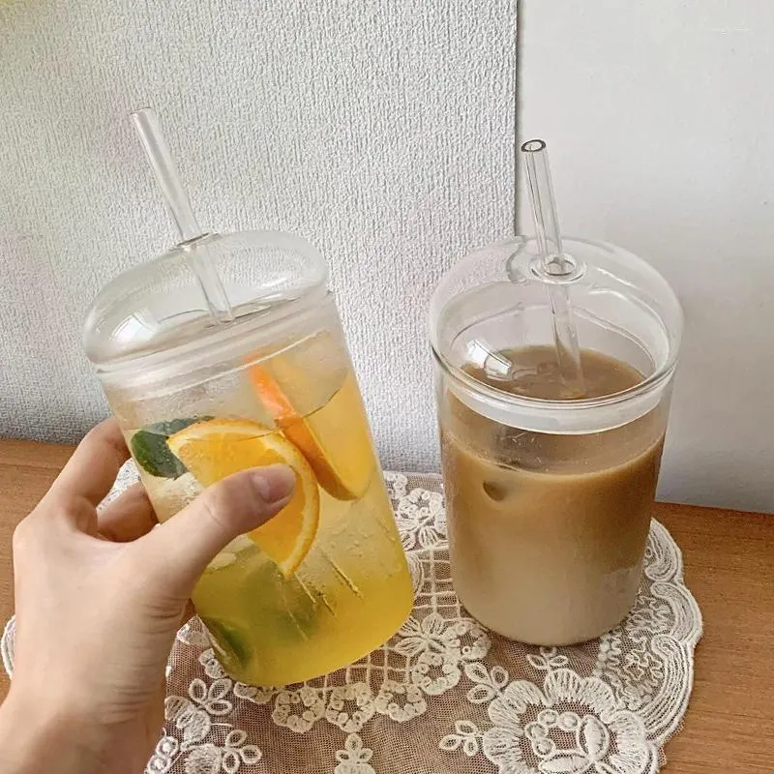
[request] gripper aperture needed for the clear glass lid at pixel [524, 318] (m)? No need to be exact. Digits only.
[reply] 0.09
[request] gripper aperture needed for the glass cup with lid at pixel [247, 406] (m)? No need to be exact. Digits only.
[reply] 0.08
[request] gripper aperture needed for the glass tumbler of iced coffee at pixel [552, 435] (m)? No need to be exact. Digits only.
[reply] 0.08
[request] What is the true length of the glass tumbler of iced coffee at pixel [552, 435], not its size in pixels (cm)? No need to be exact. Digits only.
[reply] 15
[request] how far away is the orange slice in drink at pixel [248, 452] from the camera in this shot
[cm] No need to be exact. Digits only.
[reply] 45
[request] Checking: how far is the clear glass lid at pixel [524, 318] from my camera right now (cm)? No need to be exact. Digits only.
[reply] 52
